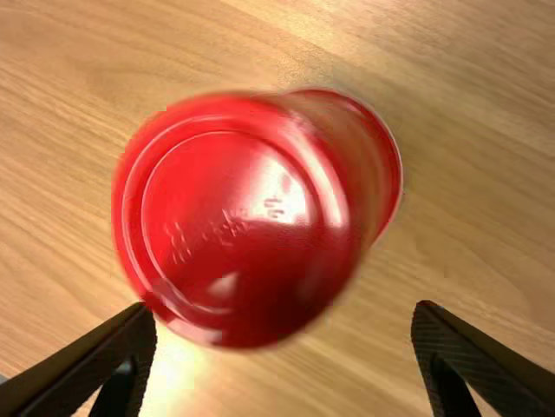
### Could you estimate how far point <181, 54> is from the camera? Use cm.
18.6

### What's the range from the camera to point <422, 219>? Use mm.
182

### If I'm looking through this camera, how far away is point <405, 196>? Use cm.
18.1

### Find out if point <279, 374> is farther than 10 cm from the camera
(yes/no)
yes

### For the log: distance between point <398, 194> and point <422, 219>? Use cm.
2.0

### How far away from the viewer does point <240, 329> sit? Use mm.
85

